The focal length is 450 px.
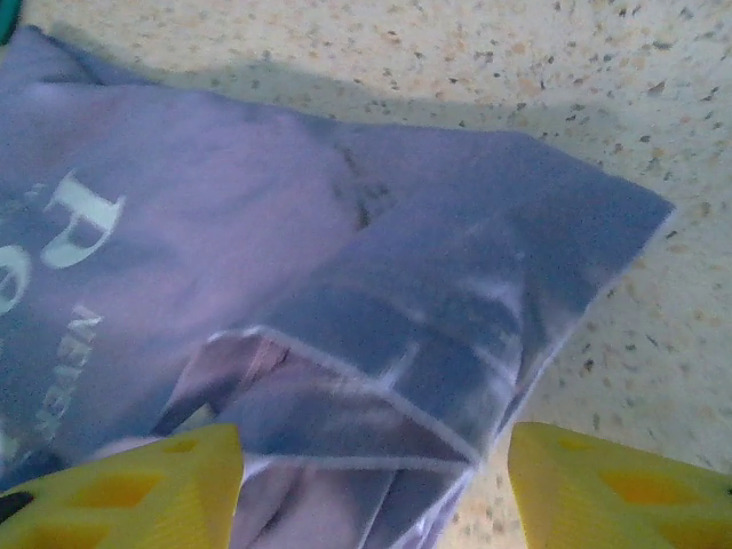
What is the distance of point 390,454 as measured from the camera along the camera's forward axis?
0.097 meters

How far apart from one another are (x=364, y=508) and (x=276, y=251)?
0.069 meters

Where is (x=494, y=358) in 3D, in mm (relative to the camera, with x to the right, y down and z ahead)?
(24, 15, 86)

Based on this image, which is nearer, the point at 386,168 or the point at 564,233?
the point at 564,233

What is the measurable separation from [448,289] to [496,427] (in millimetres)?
29

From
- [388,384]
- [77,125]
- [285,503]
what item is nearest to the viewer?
[388,384]

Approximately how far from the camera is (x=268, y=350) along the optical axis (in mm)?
122

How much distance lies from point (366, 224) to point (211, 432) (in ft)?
0.193

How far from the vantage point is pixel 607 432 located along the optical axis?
0.111 m

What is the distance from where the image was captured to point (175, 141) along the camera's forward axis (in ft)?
0.497

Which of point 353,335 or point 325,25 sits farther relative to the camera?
point 325,25

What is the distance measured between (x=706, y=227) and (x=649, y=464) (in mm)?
66

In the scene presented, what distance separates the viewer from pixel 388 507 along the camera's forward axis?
103 mm

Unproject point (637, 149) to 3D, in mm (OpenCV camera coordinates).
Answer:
(70, -33, 114)

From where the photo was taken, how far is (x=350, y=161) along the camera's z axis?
120 millimetres

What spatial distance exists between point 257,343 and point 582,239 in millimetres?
85

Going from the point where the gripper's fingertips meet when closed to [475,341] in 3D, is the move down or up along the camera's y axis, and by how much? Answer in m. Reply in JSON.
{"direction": "up", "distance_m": 0.023}

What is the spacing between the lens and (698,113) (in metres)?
0.109

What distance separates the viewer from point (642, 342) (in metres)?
0.110

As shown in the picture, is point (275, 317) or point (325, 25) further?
point (325, 25)

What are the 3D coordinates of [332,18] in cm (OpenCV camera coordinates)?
(-1.3, -9.4, 16.1)

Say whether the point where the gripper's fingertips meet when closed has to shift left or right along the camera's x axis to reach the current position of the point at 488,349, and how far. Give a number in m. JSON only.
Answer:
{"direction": "right", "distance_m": 0.022}

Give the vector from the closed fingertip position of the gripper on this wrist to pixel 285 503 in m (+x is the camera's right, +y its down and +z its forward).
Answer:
(-0.022, 0.023, 0.021)

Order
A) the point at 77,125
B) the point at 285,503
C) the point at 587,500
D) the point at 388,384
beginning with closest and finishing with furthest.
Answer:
1. the point at 587,500
2. the point at 388,384
3. the point at 285,503
4. the point at 77,125

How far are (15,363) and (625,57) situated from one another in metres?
0.222

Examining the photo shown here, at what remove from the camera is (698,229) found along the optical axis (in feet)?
0.351

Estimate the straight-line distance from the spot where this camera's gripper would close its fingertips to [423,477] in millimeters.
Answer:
16
